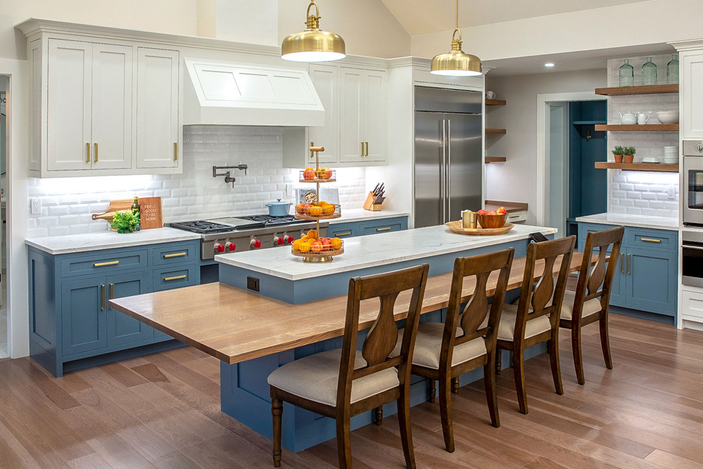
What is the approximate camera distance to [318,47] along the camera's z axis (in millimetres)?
3507

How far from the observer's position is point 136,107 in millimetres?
5463

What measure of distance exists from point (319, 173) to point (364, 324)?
1.05 meters

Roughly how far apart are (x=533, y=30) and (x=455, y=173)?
5.88 feet

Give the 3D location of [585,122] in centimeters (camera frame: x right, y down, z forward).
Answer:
(341, -163, 955)

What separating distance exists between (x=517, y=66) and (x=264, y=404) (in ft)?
18.1

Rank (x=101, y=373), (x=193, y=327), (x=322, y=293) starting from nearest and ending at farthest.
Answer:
(x=193, y=327) → (x=322, y=293) → (x=101, y=373)

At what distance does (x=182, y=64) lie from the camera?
18.7 feet

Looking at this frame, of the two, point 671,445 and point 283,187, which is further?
point 283,187

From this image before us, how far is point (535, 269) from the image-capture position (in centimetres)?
447

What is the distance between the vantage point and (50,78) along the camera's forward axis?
5036 millimetres

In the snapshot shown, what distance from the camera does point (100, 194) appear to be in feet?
18.7

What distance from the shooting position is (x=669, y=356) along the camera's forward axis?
5217 mm

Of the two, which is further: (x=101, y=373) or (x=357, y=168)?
(x=357, y=168)

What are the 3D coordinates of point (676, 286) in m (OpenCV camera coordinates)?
(3.00, 0.48, 6.04)

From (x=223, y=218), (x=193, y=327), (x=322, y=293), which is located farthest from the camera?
(x=223, y=218)

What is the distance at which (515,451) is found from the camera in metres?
3.59

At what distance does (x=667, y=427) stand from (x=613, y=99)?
4.23m

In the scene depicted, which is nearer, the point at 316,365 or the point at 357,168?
the point at 316,365

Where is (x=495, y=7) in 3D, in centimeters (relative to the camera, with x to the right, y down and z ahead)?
(153, -241, 698)

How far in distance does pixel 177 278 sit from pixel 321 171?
87.4 inches

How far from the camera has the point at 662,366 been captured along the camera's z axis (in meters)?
4.99

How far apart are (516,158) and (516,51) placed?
218 centimetres
